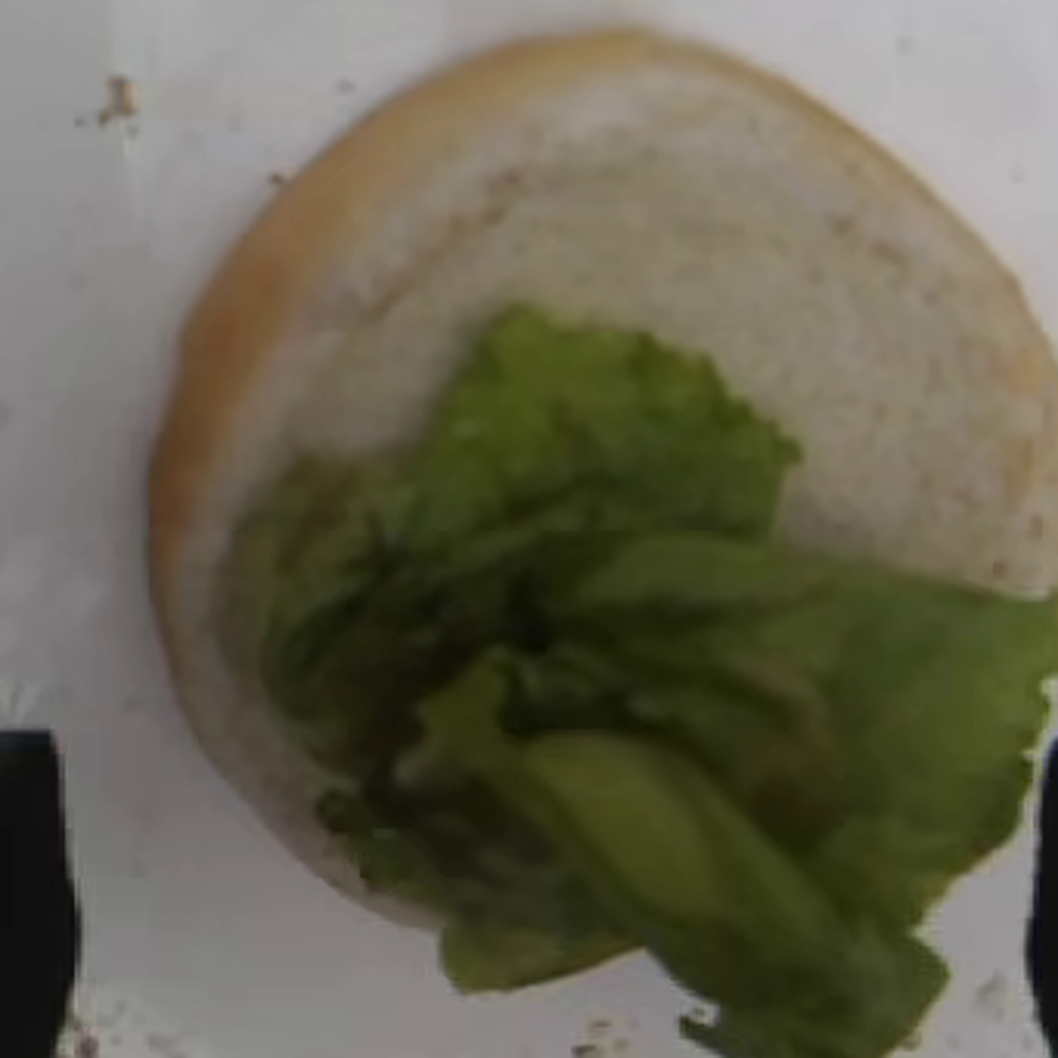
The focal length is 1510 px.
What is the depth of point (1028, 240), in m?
0.150
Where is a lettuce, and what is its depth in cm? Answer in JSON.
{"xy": [612, 721], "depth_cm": 12.5}
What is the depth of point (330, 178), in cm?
13.9
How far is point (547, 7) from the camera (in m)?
0.142
